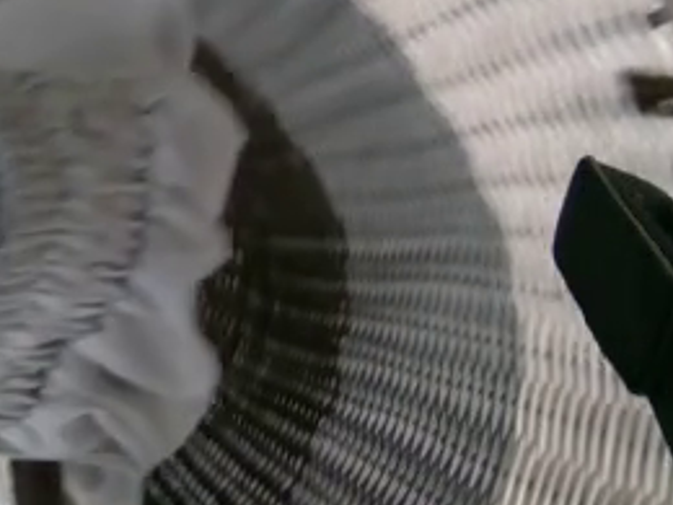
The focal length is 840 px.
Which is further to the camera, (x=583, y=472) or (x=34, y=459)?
(x=583, y=472)

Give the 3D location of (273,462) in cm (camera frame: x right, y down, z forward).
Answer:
(-5.1, 15.9, 65.0)

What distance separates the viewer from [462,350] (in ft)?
1.820

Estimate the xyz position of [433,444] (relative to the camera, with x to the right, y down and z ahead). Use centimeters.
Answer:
(5.9, 12.2, 56.4)

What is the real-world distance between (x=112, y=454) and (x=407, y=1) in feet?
0.981

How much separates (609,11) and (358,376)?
13.10 inches

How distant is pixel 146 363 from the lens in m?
0.183

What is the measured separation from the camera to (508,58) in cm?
41.7

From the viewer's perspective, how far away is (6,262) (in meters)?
0.133

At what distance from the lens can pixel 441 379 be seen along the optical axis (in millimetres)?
568

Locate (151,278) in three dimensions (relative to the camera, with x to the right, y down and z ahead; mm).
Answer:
(-37, 5, 166)

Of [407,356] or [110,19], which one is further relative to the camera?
[407,356]

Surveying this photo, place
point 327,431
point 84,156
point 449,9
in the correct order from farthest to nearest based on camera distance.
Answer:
point 327,431
point 449,9
point 84,156

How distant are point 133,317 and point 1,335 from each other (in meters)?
0.031

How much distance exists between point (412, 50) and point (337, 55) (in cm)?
5.3

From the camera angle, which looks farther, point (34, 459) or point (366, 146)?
point (366, 146)

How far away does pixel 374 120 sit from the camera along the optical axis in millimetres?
513

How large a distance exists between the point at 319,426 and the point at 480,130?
274 mm

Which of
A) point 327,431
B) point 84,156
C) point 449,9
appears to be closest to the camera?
point 84,156

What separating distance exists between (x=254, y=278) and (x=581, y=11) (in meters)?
0.372

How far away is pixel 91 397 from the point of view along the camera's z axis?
0.176m

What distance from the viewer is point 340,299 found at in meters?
0.633

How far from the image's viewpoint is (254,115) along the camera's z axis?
58.3 centimetres
